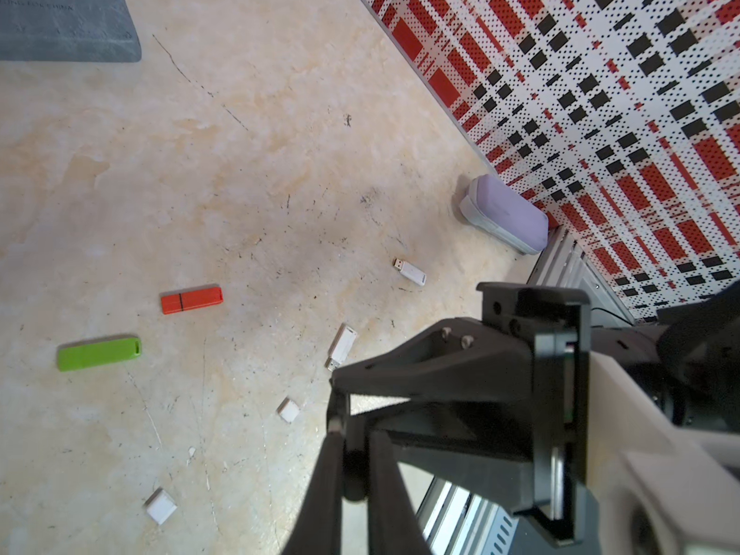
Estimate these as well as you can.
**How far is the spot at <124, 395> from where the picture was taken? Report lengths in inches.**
10.7 inches

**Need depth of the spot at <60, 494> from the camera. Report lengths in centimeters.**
23.8 centimeters

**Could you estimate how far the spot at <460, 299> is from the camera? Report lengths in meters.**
0.496 meters

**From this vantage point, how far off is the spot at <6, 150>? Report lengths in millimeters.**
267 millimeters

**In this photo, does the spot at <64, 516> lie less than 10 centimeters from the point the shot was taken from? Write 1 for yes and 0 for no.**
0

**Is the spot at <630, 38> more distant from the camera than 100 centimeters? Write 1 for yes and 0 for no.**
0

